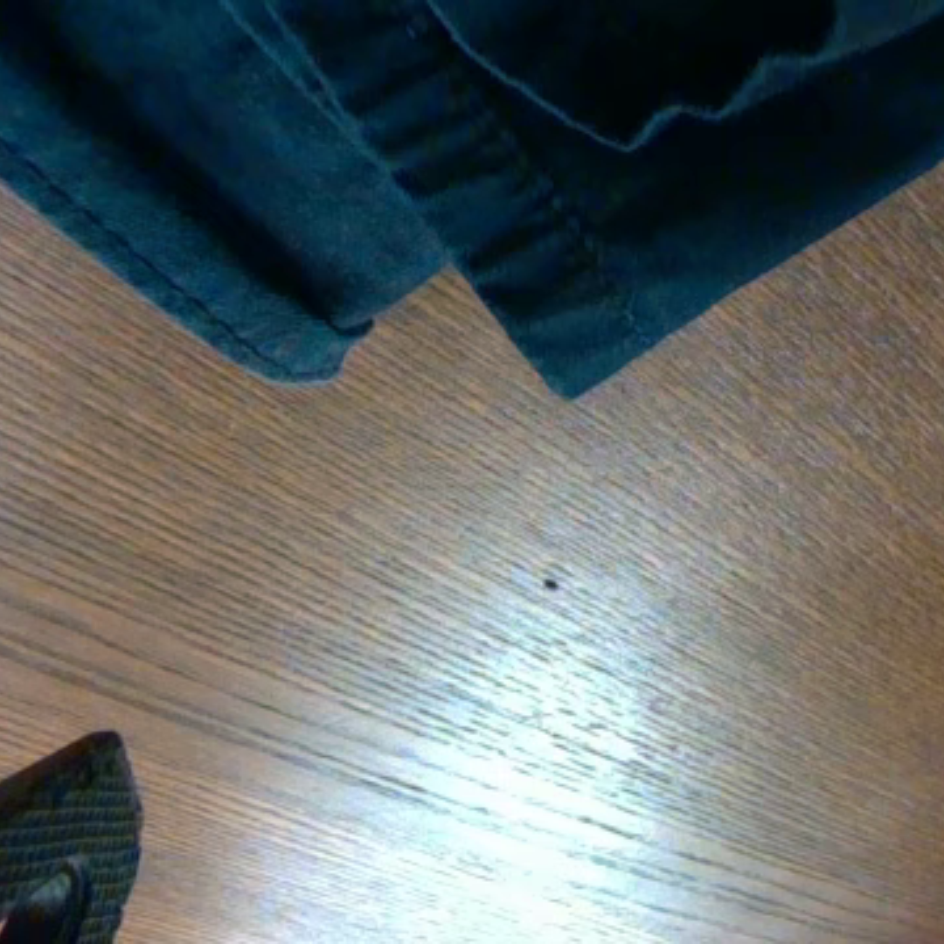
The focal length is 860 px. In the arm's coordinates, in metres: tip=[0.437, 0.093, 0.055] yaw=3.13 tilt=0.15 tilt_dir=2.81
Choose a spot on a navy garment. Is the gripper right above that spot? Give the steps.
Navy garment: pixel (287, 153)
Spot straight below the gripper: (499, 491)
Error right in the image ≈ -0.024 m
Error up in the image ≈ 0.062 m
Image right, in the arm's axes = (cos(yaw), sin(yaw)) = (cos(3.13), sin(3.13)) = (-1.000, 0.012)
Image up, in the arm's axes = (-sin(yaw), cos(yaw)) = (-0.012, -1.000)
Move = error right * image right + error up * image up = -0.024 * (-1.000, 0.012) + 0.062 * (-0.012, -1.000) = (0.023, -0.062) m
Goal = tip + move = (0.437, 0.093) + (0.023, -0.062) = (0.460, 0.031) m
Length of the move = sqrt(0.023^2 + (-0.062)^2) = 0.066 m
Lined up (within 0.02 m)? 0.066 >= 0.02, so no
